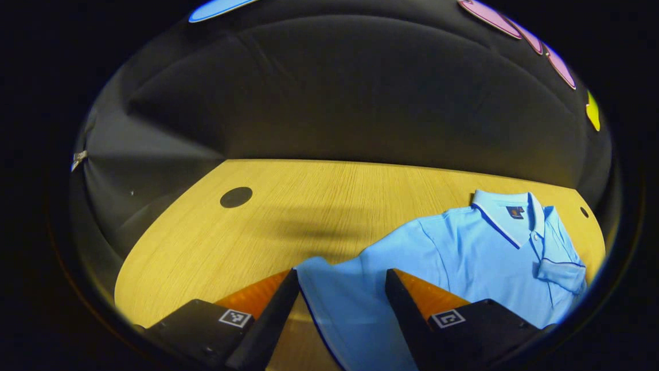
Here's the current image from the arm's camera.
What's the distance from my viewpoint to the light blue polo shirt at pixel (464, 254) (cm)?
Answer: About 13.2 centimeters from the camera.
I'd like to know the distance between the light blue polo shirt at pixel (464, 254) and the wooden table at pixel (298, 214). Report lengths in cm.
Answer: Straight line: 17.8 centimeters.
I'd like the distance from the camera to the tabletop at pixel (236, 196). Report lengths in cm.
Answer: Roughly 22.6 centimeters from the viewpoint.
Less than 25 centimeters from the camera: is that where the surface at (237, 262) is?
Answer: Yes
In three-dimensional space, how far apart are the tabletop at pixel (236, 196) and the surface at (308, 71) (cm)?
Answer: About 20.0 centimeters apart.
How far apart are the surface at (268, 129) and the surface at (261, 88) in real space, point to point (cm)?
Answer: They're about 7.9 centimeters apart.
